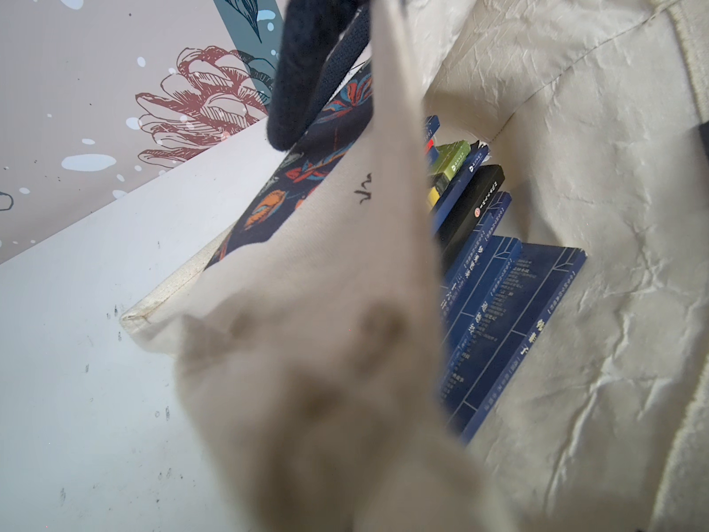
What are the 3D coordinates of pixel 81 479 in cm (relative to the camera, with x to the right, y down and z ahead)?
(-23.4, 17.1, 25.7)

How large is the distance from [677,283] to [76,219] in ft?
2.39

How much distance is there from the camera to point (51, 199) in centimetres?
46.4

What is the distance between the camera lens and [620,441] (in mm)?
131

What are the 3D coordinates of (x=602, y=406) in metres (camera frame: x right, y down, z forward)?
(0.116, 0.061, 0.141)

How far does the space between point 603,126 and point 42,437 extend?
52.4 cm

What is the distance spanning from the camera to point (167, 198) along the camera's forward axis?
1.453 ft

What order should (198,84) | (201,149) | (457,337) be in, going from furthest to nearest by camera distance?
1. (201,149)
2. (198,84)
3. (457,337)

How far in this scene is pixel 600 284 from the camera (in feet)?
0.64

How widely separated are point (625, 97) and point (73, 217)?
70.4 centimetres

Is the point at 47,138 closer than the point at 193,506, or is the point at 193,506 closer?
the point at 193,506

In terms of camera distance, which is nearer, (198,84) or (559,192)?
(559,192)

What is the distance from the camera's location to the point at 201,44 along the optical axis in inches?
17.20

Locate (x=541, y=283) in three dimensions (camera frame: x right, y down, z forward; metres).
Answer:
(0.112, 0.010, 0.180)

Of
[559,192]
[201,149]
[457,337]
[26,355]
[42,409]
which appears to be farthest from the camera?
[201,149]

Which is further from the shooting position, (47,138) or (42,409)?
(47,138)

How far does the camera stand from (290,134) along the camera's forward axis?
0.10m

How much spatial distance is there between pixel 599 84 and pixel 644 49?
0.02 metres

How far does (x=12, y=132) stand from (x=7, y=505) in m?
0.42

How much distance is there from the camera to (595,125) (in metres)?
0.19

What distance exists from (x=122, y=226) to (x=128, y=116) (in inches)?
6.30

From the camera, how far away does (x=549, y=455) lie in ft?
0.48

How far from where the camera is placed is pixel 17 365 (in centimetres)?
34.1
